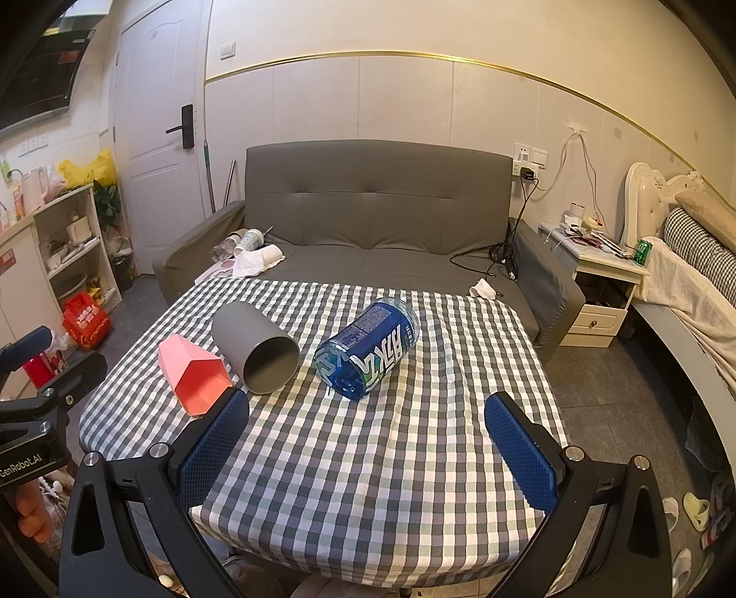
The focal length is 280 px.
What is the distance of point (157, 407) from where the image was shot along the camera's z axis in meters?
0.243

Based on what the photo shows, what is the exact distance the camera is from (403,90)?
2.992 ft

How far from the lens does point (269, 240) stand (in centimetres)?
116.1

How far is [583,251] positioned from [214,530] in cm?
124.8

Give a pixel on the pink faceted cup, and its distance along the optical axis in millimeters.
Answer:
[191, 370], 227 millimeters

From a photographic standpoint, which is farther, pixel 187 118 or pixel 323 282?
pixel 187 118

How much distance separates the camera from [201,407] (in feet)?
0.794

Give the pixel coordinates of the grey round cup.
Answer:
(255, 347)

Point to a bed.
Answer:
[690, 276]

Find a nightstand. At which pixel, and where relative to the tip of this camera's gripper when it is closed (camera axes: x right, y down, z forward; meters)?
[594,285], offset (1.099, -0.151, 0.926)

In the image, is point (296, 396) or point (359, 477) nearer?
point (359, 477)

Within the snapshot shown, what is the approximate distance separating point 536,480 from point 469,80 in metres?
1.325

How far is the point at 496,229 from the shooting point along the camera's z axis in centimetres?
105.4

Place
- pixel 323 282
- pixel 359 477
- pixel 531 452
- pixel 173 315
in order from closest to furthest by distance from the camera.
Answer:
pixel 531 452, pixel 359 477, pixel 173 315, pixel 323 282

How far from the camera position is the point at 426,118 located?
970mm

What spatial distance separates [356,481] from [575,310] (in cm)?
76.4

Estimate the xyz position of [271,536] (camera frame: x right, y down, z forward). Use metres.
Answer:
(-0.074, 0.174, 0.157)

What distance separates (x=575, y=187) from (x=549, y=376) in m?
0.898

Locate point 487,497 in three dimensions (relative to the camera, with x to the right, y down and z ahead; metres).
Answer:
(0.102, 0.161, 0.187)

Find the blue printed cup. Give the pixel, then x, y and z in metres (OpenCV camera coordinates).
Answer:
(368, 352), at (0.000, 0.039, 0.256)

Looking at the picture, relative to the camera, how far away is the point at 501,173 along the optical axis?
38.03 inches

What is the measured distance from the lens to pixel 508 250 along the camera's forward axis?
1032 millimetres
